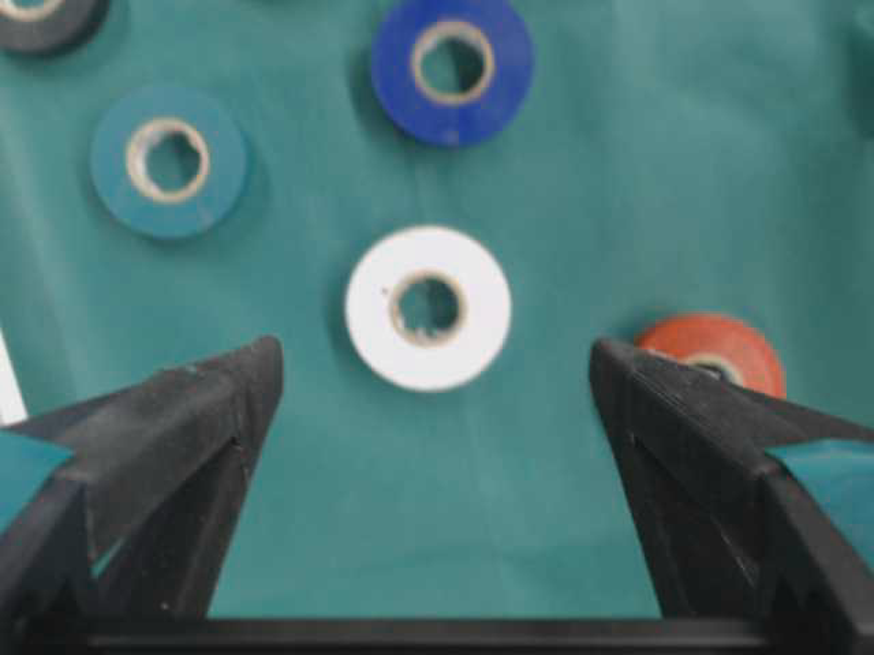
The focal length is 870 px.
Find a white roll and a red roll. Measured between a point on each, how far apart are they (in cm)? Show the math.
White roll: at (428, 310), depth ≈ 42.9 cm
Red roll: at (710, 347), depth ≈ 41.1 cm
Difference in the image plane ≈ 13.5 cm
Depth difference = 42.9 − 41.1 = 1.8 cm
Straight-line distance = √(difference in the image plane² + depth difference²) = √(13.5² + 1.8²) = 13.6 cm
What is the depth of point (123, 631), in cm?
9.5
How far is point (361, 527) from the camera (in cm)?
43.6
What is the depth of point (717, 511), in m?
0.11
